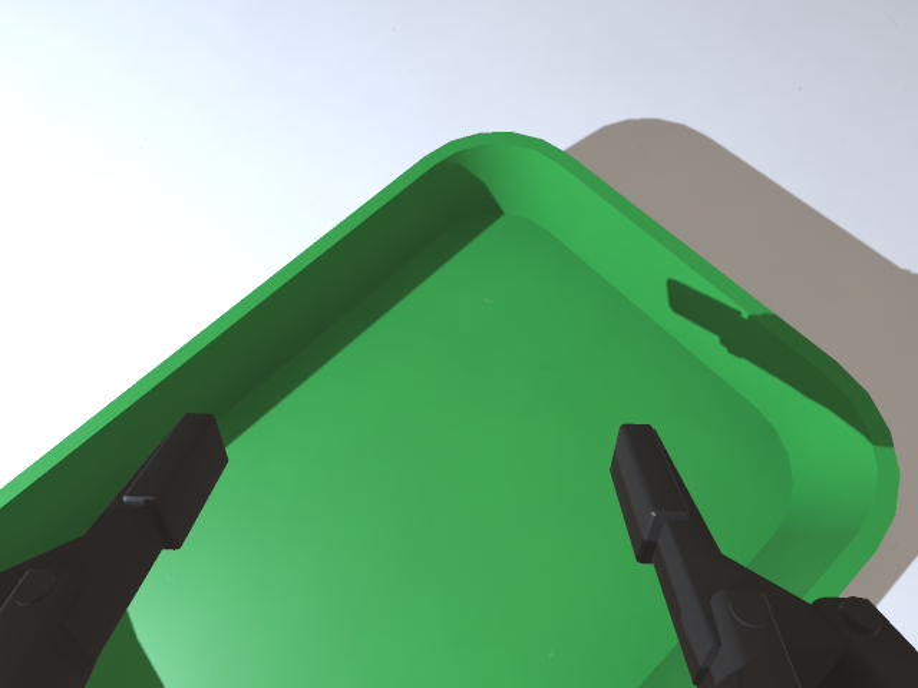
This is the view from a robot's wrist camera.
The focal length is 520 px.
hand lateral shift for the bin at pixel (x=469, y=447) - 1.1 centimetres right
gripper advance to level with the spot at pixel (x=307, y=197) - 18.1 centimetres
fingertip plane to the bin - 7.6 centimetres
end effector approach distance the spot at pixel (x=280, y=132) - 21.6 centimetres
